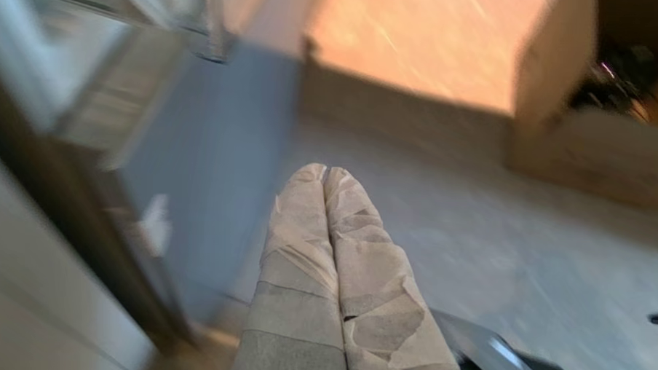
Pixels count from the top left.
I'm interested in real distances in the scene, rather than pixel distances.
- How much is the distance from the spot at [237, 286] to the spot at [331, 60]? Use a full sentence.
- The real-world distance between the spot at [237, 286] and the spot at [331, 60] is approximately 0.77m.
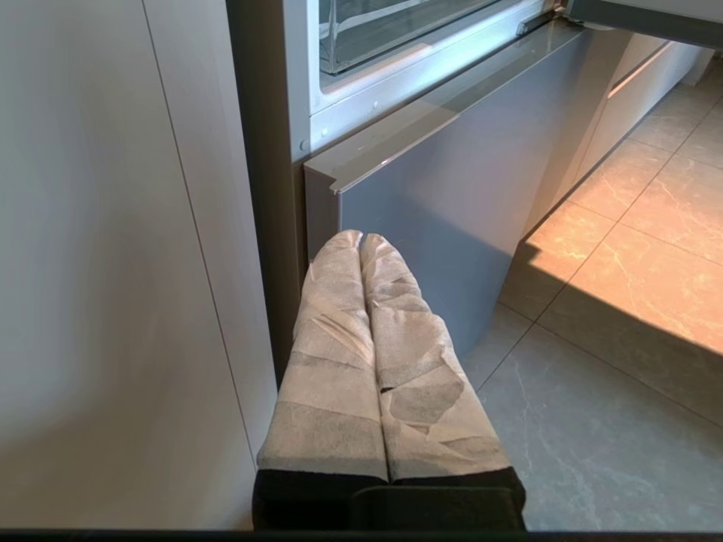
- How much is the distance from the spot at [273, 65] to the spot at [629, 449]? Use a full sentence.
- The real-world distance between the spot at [273, 65] and the spot at [629, 449] is approximately 1.12m.
